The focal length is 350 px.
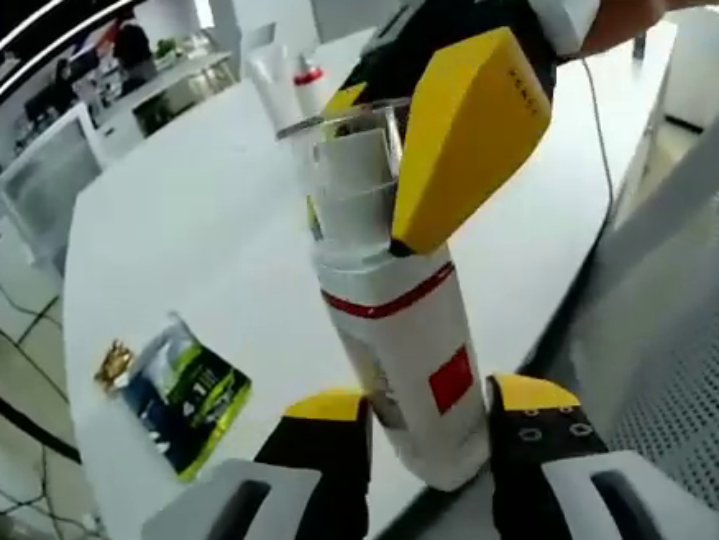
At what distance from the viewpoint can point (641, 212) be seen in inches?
7.87

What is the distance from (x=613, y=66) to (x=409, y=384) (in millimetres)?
850

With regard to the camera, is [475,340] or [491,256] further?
[491,256]

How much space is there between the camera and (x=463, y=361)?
8.7cm

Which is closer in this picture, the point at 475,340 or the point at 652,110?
the point at 475,340

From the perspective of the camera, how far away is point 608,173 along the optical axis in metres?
0.321

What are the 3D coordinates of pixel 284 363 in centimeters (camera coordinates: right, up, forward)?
(-6.4, -7.9, 28.3)

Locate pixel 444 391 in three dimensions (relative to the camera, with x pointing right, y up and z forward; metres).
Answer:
(0.021, -0.033, 0.087)

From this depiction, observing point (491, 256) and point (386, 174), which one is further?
point (491, 256)

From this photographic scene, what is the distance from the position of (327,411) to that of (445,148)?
0.250 feet

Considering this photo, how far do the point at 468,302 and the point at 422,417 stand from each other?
0.199 m

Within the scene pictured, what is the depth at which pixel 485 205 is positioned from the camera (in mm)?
340

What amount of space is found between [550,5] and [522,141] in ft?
0.125

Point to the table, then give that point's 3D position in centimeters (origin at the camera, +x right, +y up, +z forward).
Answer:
(212, 237), at (-19.5, 3.7, 43.1)

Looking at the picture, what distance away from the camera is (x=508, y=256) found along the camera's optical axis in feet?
0.953

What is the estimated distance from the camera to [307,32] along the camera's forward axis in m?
2.607

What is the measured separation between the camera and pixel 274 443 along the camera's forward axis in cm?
7.9

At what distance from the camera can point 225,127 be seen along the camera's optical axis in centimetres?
71.9

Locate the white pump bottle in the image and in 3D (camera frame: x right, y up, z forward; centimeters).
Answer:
(401,363), at (0.9, -2.2, 8.0)
